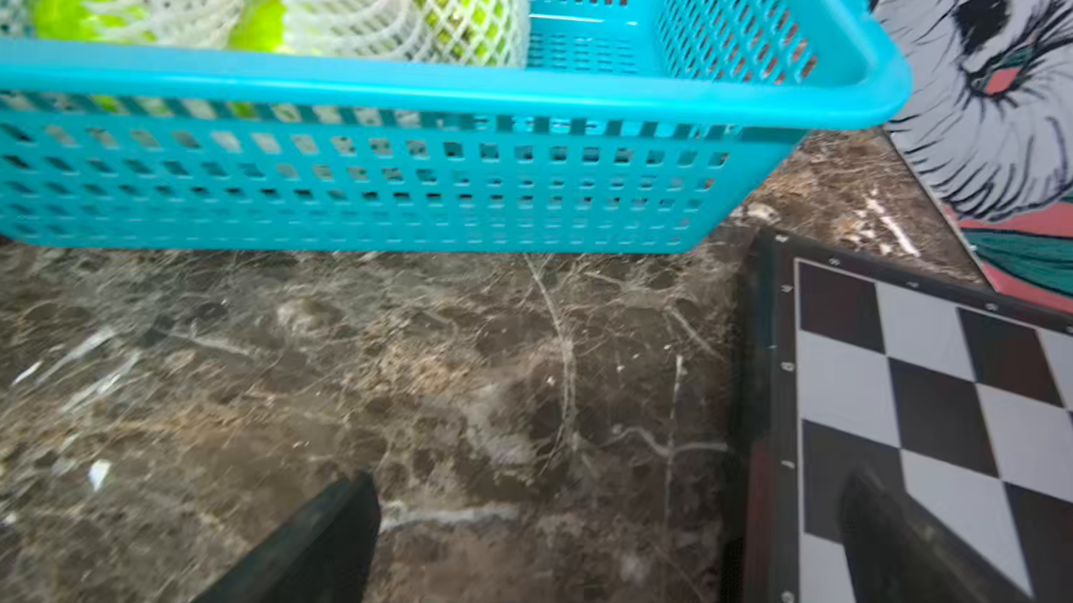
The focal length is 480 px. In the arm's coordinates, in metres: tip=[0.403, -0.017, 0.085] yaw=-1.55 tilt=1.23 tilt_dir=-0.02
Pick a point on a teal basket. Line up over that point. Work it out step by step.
Teal basket: at (708, 44)
Spot straight below the gripper: (573, 581)
Offset right in the image: about 0.058 m
Offset up in the image: about 0.218 m
Image right, in the arm's axes = (cos(yaw), sin(yaw)) = (cos(-1.55), sin(-1.55)) = (0.021, -1.000)
Image up, in the arm's axes = (-sin(yaw), cos(yaw)) = (1.000, 0.021)
Move = offset right * image right + offset up * image up = 0.058 * (0.021, -1.000) + 0.218 * (1.000, 0.021) = (0.219, -0.053) m
Goal = tip + move = (0.403, -0.017) + (0.219, -0.053) = (0.622, -0.070) m
Length of the move = sqrt(0.219^2 + (-0.053)^2) = 0.225 m
Lined up to begin with (within 0.02 m)? 0.225 >= 0.02, so no
